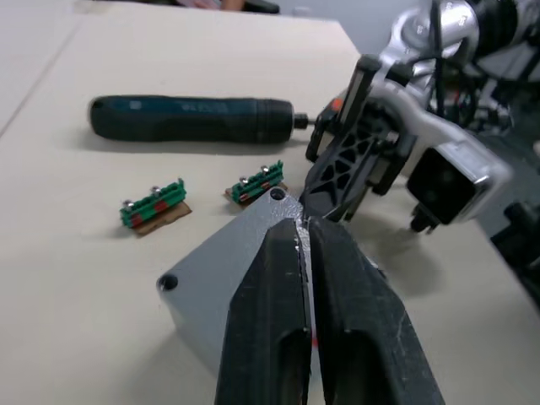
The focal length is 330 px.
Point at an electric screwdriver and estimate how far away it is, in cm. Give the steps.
Pixel: (137, 118)
Opposite edges: (88, 117), (309, 121)
Apparent size = sqrt((309 - 88)^2 + (121 - 117)^2) = 221 px
Actual size: about 18.7 cm
Depth = focal length * actual size / apparent size = 330 * 18.7 / 221 = 27.9 cm
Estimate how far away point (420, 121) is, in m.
0.21
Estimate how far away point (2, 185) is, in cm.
23.8
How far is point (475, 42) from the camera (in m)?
0.28
